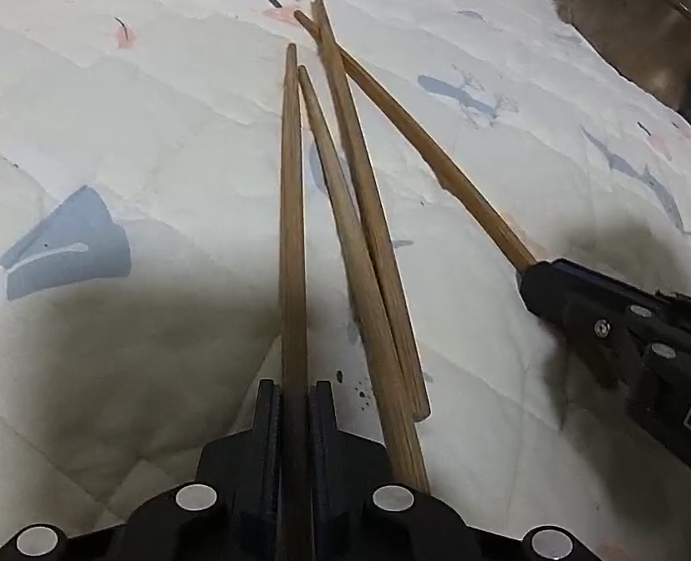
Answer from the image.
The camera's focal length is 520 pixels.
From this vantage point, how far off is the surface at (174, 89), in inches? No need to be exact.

Depth: 8 in.

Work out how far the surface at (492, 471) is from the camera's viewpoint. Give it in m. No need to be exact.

Its depth is about 0.13 m.

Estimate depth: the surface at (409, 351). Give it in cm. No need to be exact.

The surface at (409, 351) sits about 15 cm away.

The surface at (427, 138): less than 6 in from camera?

Nope.

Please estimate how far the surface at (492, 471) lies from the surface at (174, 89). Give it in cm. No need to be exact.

About 18 cm, straight-line.

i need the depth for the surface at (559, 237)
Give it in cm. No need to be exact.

Close to 21 cm.

